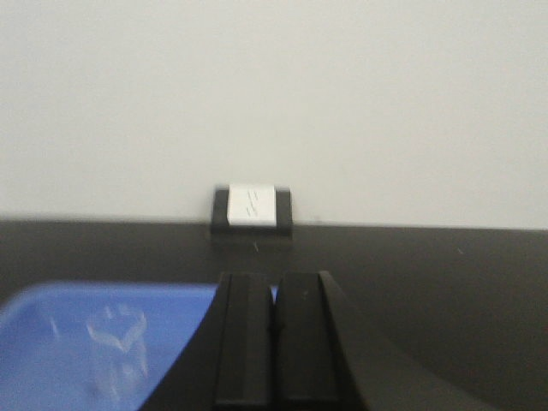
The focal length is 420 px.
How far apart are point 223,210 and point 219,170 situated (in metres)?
0.089

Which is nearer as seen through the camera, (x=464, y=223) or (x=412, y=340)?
(x=412, y=340)

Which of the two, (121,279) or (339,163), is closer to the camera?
(121,279)

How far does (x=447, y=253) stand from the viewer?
0.725 meters

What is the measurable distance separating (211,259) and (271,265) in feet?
0.322

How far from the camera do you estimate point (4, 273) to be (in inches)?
24.17

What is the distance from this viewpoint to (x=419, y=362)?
44.6 cm

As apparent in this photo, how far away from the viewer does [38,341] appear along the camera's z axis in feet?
1.513

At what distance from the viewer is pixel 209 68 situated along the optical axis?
0.784 meters

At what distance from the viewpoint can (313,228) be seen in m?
0.833

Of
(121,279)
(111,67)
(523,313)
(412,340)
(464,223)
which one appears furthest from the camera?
(464,223)

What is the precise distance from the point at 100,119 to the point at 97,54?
0.384ft

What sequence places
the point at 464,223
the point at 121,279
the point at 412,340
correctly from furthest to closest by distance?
the point at 464,223 > the point at 121,279 > the point at 412,340

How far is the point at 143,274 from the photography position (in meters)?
0.622

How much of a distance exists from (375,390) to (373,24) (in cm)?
79.4

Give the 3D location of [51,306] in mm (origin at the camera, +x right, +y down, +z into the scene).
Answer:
(-260, 133, 497)

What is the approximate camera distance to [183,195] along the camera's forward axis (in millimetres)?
846

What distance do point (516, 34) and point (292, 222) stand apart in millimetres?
530

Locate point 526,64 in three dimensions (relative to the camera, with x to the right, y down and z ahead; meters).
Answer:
(0.462, -0.235, 0.790)

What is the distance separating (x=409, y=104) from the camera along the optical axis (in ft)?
2.646

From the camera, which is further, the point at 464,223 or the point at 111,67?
the point at 464,223

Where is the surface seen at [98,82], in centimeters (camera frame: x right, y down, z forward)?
(-32.6, -20.2, 78.8)
